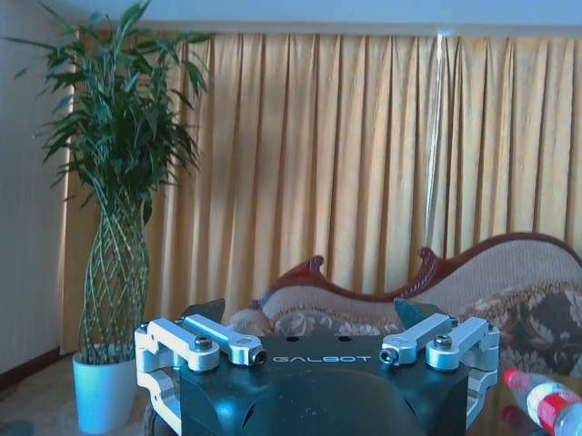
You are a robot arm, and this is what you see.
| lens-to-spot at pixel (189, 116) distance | 8 feet |
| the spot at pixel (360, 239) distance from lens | 8 feet |
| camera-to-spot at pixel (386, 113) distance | 8 feet |
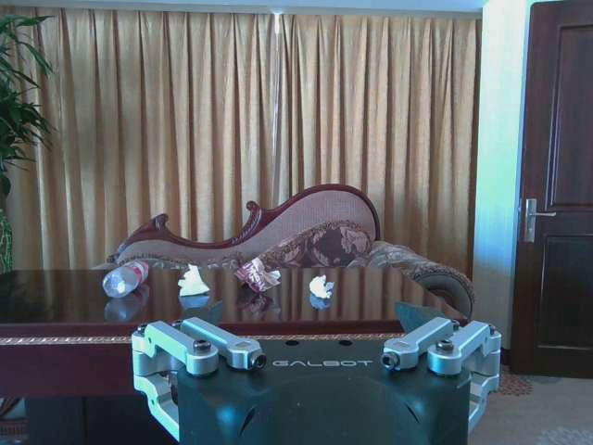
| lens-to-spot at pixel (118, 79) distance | 9 feet |
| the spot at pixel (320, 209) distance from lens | 7 feet |
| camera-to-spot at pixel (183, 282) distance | 3 feet |
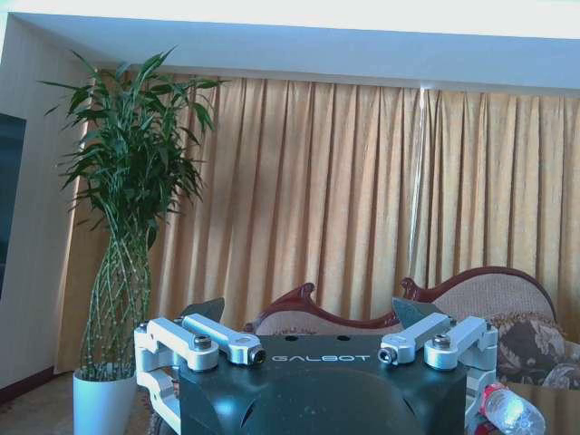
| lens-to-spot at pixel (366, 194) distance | 9 feet |
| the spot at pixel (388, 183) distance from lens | 9 feet |
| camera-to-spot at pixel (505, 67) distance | 7 feet |
